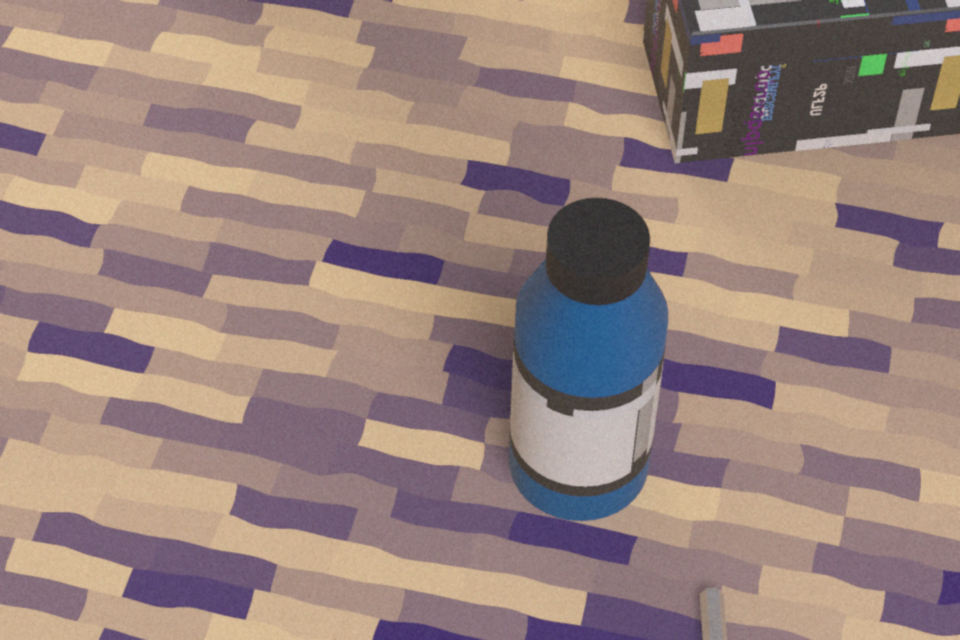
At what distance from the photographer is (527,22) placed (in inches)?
33.47

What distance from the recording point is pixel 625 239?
633 mm

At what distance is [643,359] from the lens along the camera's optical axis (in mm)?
651

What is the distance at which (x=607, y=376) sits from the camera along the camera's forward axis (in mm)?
649

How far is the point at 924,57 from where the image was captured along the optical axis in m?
0.780

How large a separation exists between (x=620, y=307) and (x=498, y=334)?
0.410 ft

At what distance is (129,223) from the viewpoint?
787 millimetres

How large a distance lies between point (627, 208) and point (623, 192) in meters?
0.159

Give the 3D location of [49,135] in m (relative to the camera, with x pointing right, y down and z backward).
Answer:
(-0.160, -0.068, -0.812)

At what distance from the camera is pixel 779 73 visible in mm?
775

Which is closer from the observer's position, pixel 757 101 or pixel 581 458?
pixel 581 458

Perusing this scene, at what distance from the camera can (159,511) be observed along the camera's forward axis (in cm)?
71.4

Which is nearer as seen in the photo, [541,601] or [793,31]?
[541,601]

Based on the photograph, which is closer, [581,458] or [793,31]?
[581,458]

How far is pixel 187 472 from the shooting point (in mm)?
723

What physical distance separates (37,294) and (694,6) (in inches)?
9.86

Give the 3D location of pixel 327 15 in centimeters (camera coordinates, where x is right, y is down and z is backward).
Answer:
(-5.9, -11.8, -85.1)

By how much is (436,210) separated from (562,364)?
158mm

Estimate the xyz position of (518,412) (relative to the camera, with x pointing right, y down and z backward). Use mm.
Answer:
(12, 29, -688)

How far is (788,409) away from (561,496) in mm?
91

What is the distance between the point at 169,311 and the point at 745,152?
219mm
